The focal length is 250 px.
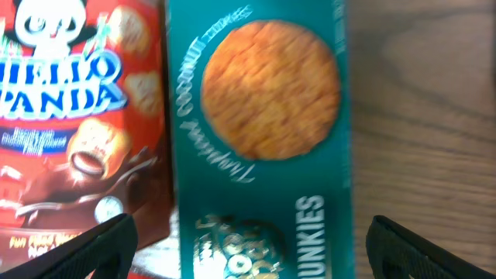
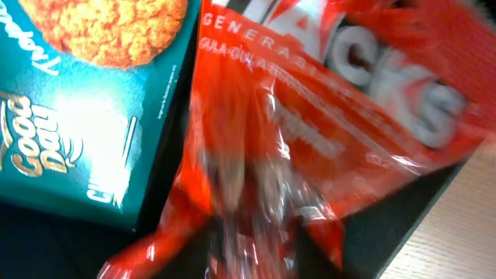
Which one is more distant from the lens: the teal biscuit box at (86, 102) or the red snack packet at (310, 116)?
teal biscuit box

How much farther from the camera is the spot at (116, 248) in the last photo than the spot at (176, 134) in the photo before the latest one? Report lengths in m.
0.022

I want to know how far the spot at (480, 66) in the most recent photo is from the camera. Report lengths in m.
0.093

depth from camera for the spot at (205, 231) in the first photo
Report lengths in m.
0.108

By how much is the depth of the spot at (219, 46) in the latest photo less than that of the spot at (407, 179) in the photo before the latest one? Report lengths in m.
0.079

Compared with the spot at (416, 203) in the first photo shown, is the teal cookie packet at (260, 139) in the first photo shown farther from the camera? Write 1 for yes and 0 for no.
0

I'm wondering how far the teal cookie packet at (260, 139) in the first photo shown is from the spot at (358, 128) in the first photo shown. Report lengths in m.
0.079

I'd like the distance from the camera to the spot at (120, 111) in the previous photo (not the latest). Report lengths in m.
0.110

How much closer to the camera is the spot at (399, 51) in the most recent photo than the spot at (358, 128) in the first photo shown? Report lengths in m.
0.068

